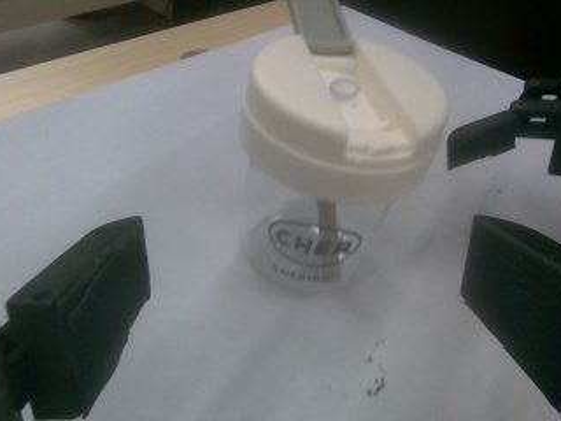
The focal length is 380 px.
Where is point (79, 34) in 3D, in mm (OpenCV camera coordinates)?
(-959, -842, 1774)

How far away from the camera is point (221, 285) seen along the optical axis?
0.690 ft

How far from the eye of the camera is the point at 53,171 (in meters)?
0.25

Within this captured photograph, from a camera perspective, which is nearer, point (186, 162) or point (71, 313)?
point (71, 313)

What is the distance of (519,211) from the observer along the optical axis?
0.29m

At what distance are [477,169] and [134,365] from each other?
0.30m

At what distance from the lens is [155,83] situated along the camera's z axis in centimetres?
33.6

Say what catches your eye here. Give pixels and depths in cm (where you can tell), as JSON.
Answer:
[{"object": "cream lid", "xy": [346, 109], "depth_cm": 13.3}, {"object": "clear plastic jar", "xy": [314, 237]}]

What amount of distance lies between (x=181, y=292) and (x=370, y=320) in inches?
4.10

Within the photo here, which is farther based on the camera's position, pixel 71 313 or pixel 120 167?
pixel 120 167

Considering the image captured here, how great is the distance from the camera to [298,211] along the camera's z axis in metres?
0.16

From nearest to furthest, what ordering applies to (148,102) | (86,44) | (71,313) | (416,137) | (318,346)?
(71,313) < (416,137) < (318,346) < (148,102) < (86,44)

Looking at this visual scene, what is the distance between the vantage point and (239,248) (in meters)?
0.23

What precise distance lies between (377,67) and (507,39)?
52.9 centimetres

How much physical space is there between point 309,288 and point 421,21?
21.30 inches

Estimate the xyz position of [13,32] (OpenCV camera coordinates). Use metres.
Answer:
(-1.222, -0.813, 1.685)

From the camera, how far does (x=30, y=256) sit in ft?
0.67

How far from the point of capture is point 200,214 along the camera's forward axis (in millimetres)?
242
